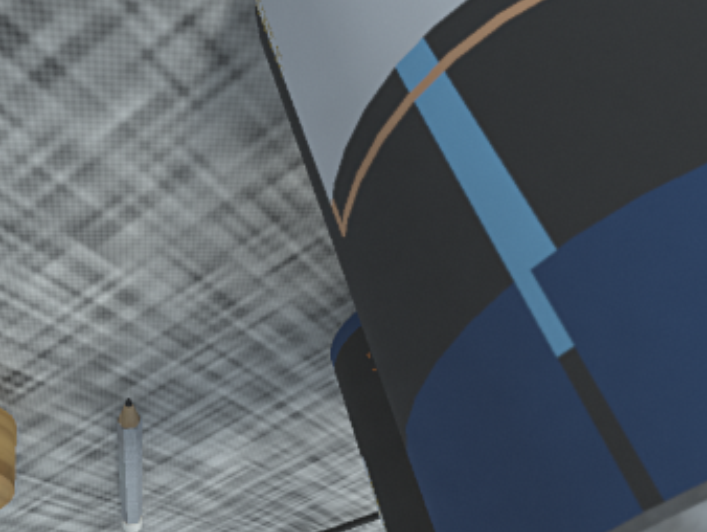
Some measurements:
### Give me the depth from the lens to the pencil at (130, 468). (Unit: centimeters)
23.2

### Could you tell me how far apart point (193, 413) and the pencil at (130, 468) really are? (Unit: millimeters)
31

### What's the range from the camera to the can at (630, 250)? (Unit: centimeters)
5.4

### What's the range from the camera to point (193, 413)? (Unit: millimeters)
231

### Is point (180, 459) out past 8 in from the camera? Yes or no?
Yes.

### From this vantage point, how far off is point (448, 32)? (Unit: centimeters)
7.7

